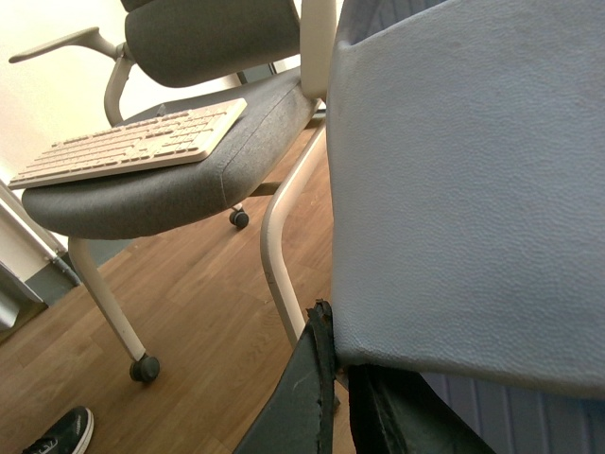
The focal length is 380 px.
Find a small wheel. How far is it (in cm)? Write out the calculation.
Pixel: (144, 369)
Edges: (130, 365), (159, 370)
Size in pixels = √((159 - 130)² + (370 - 365)²) = 29 px
Actual size ≈ 6.3 cm
Depth = focal length · actual size / size in pixels = 380 · 6.3 / 29 = 82.6 cm
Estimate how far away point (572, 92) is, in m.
0.058
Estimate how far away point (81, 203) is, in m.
0.512
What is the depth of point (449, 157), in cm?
6.6
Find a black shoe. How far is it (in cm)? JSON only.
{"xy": [68, 437], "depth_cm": 75.4}
